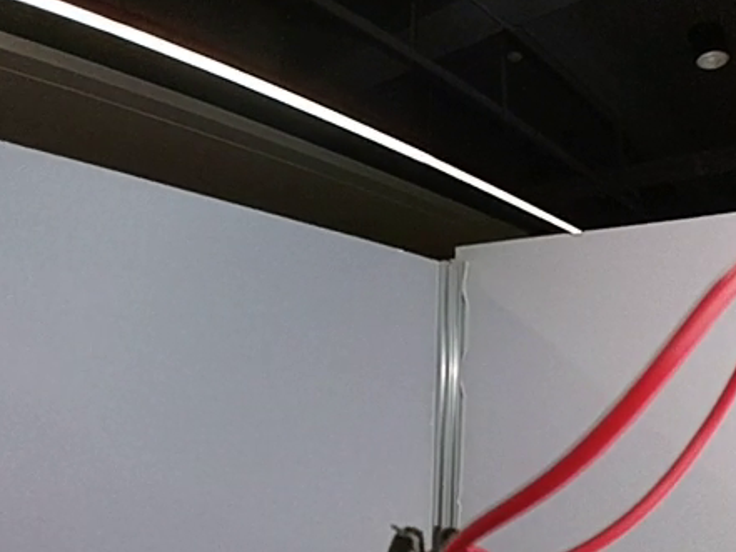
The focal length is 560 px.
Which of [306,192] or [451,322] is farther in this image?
[306,192]

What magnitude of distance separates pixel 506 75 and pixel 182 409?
2968 mm

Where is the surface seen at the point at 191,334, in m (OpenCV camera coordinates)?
(-0.218, 0.072, 0.669)

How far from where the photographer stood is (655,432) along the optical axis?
70.5cm

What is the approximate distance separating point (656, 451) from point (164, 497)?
2.163 ft

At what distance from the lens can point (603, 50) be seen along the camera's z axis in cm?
257.5

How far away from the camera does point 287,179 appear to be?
354.3 centimetres

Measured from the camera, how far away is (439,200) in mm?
4262

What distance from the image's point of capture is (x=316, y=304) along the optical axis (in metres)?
0.810

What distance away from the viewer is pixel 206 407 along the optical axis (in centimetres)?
67.1

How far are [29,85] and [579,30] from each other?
9.326 ft

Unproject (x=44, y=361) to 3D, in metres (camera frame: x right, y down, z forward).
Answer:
(-0.353, 0.093, 0.539)

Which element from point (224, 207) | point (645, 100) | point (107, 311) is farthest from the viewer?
point (645, 100)

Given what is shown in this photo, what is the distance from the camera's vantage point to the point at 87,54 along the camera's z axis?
8.492 feet

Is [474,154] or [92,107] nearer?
[92,107]

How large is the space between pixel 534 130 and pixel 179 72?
6.955 ft

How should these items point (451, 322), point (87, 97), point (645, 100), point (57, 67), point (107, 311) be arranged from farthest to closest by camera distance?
point (645, 100) > point (87, 97) > point (57, 67) > point (451, 322) > point (107, 311)

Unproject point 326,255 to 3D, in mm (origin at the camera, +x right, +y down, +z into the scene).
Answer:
(-62, -30, 831)

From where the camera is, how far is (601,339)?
2.605 feet

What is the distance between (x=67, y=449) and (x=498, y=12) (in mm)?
2432

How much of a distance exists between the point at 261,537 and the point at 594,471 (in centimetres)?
49.2

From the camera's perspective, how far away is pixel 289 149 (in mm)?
3456

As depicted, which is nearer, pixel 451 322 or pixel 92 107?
pixel 451 322
